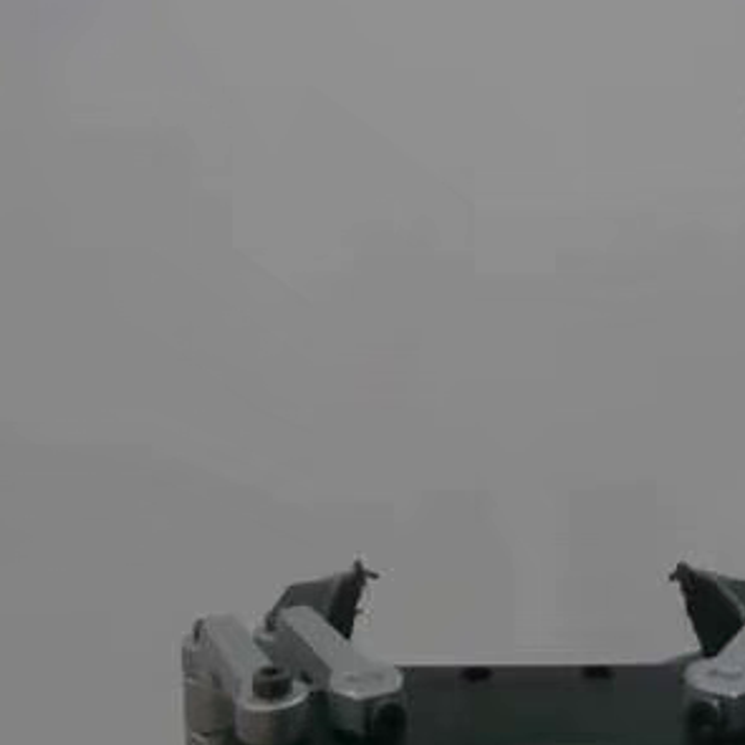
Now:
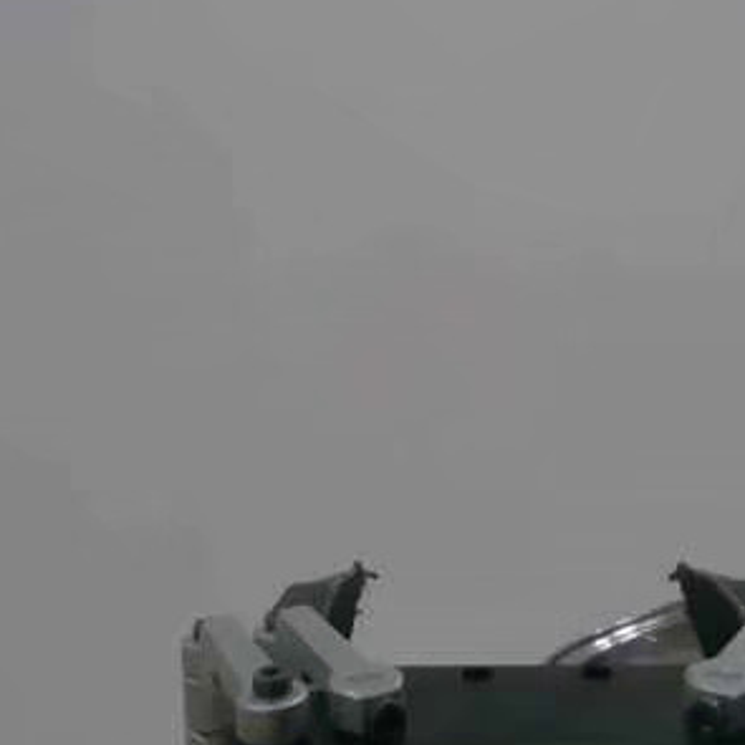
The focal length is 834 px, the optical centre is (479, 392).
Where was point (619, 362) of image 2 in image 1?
[619, 408]
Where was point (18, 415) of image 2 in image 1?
[14, 450]
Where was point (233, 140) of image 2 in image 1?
[239, 179]
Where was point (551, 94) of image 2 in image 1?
[556, 141]
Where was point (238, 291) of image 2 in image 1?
[239, 330]
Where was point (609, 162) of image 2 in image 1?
[612, 209]
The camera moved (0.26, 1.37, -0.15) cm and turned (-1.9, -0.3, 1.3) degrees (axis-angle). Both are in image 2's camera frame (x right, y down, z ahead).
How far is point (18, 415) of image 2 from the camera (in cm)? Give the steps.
Match in image 1: (14, 450)
Lens distortion: small
With the camera's turn undone = (14, 450) rotated by (1.9, 0.3, -1.3) degrees = (22, 433)
Disparity in y = 433 - 415 = 18 px
Pixels from centre = 433 - 392 = 41 px
Depth = (focal length · move down - pixels from centre · move ahead) / disparity = (834 · 1.37 - 41 · (-0.15)) / 18 = (1142.58 - (-6.15)) / 18 = 1148.73 / 18 = 63.8 cm
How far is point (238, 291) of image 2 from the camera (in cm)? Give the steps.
Match in image 1: (239, 330)
Lens distortion: small
With the camera's turn undone = (239, 330) rotated by (1.9, 0.3, -1.3) degrees = (241, 308)
Disparity in y = 308 - 291 = 17 px
Pixels from centre = 308 - 392 = -84 px
Depth = (focal length · move down - pixels from centre · move ahead) / disparity = (834 · 1.37 - (-84) · (-0.15)) / 17 = (1142.58 - 12.6) / 17 = 1129.98 / 17 = 66.5 cm
